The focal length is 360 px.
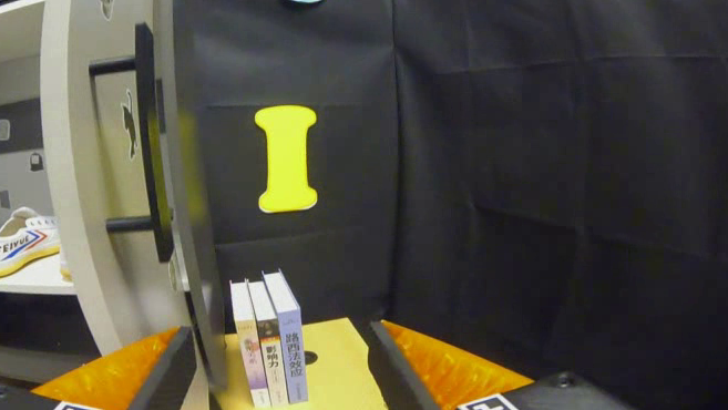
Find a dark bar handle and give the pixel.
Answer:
[146, 142]

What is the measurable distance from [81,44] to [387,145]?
35.81 inches

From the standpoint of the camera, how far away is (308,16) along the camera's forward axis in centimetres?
80.8

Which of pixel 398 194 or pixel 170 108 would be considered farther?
pixel 398 194

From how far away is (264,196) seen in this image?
32.29 inches

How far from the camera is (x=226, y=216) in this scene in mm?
775

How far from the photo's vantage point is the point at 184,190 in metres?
0.345

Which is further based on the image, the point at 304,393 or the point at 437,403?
the point at 304,393

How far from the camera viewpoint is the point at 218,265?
2.568 feet

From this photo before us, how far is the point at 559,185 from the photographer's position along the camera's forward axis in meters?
0.644

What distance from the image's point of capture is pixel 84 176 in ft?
0.421

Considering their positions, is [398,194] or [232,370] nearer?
[232,370]

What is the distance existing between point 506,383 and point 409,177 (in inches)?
36.90

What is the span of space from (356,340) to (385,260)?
36.8 centimetres

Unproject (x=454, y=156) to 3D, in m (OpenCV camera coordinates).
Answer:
(0.235, -0.131, 0.871)

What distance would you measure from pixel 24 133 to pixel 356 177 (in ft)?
2.716

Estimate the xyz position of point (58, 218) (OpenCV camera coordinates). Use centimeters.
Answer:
(-13.6, 1.1, 11.5)

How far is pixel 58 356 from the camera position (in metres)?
0.383
